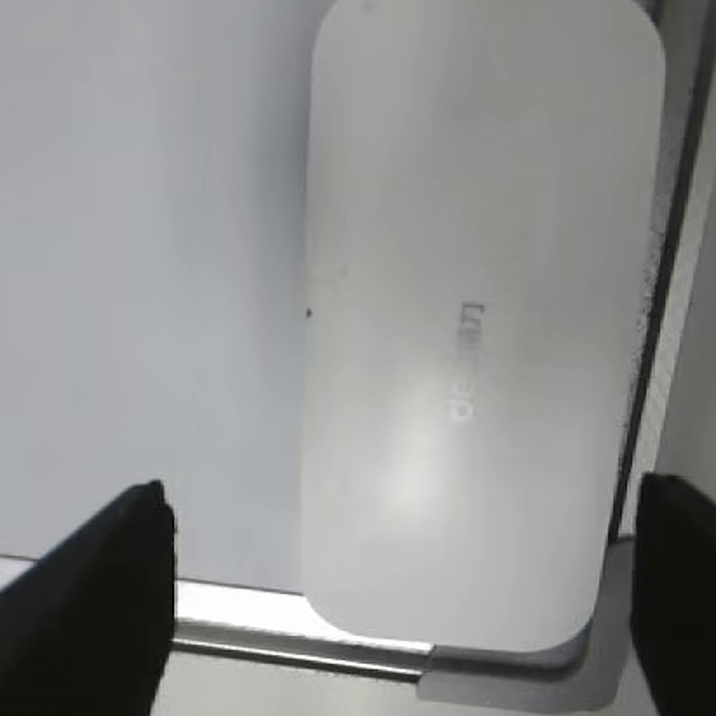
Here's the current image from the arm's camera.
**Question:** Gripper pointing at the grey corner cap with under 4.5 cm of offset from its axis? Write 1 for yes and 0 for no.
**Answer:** 0

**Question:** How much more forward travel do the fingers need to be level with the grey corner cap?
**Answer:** 5.3 cm.

